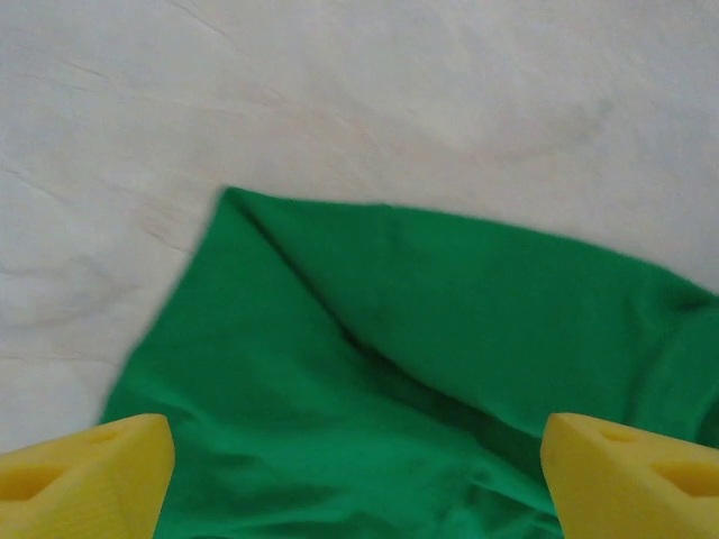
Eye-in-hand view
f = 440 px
Distance of point <171, 290> from the lens?
[A] 0.201 meters
[B] 0.136 meters
[A] 0.201 meters
I want to know how far point <322, 72> is from the camera.
[A] 0.880 meters
[B] 0.210 meters
[C] 0.429 meters
[B] 0.210 meters
Work out how far point <234, 75> is from point <171, 290>.
[A] 0.057 meters
[B] 0.106 meters
[C] 0.016 meters
[D] 0.030 meters
[B] 0.106 meters
Is point <342, 483> less than 0.08 meters from the camera?
[A] Yes
[B] No
[B] No
